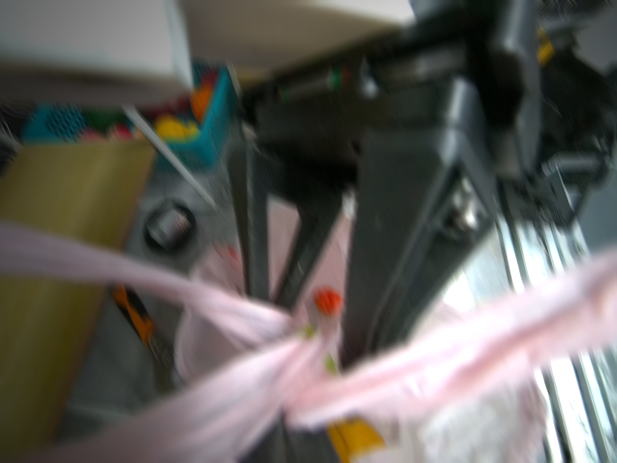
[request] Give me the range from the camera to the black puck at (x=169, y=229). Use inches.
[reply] 15.4
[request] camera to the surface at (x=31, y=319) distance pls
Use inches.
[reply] 8.3
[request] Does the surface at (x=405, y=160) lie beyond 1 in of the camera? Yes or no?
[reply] yes
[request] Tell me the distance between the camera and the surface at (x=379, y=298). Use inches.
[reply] 2.7
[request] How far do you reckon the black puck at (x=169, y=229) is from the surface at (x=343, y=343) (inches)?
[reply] 15.3
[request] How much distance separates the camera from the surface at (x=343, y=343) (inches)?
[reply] 3.1
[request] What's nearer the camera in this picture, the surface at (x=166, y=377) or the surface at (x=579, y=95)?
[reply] surface at (x=579, y=95)
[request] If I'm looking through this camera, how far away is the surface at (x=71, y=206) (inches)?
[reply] 9.9
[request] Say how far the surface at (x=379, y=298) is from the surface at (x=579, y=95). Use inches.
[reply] 13.6
